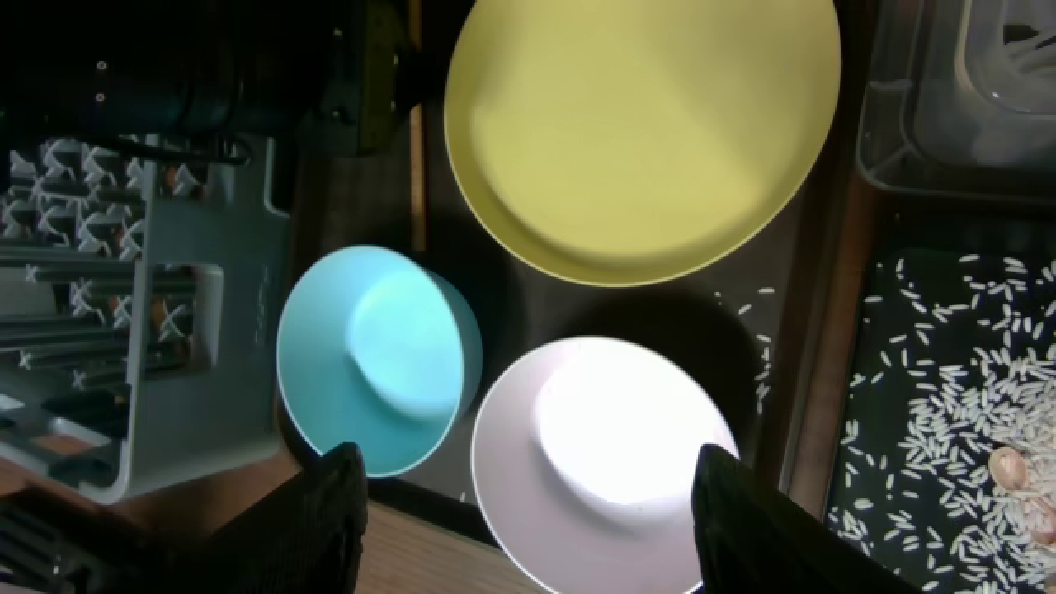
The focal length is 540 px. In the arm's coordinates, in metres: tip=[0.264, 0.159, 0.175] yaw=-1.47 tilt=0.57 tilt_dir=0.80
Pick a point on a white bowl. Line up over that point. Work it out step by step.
White bowl: at (599, 419)
Spot straight below the gripper: (660, 372)
Gap right in the picture ≈ -0.033 m
Gap up in the picture ≈ -0.029 m
Picture right, in the arm's axes = (cos(yaw), sin(yaw)) = (cos(-1.47), sin(-1.47)) = (0.101, -0.995)
Picture up, in the arm's axes = (-sin(yaw), cos(yaw)) = (0.995, 0.101)
Move = gap right × picture right + gap up × picture up = -0.033 × (0.101, -0.995) + (-0.029) × (0.995, 0.101) = (-0.032, 0.030) m
Goal = tip + move = (0.264, 0.159) + (-0.032, 0.030) = (0.232, 0.189) m
Distance to move = √((-0.032)² + 0.030²) = 0.044 m
Already lined up (within 0.02 m)? 0.044 ≥ 0.02, so no
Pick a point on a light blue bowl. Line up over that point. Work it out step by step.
Light blue bowl: at (380, 332)
Spot straight below the gripper: (660, 372)
Gap right in the picture ≈ -0.171 m
Gap up in the picture ≈ 0.011 m
Picture right, in the arm's axes = (cos(yaw), sin(yaw)) = (cos(-1.47), sin(-1.47)) = (0.101, -0.995)
Picture up, in the arm's axes = (-sin(yaw), cos(yaw)) = (0.995, 0.101)
Move = gap right × picture right + gap up × picture up = -0.171 × (0.101, -0.995) + 0.011 × (0.995, 0.101) = (-0.006, 0.171) m
Goal = tip + move = (0.264, 0.159) + (-0.006, 0.171) = (0.258, 0.330) m
Distance to move = √((-0.006)² + 0.171²) = 0.171 m
Already lined up (within 0.02 m)? 0.171 ≥ 0.02, so no
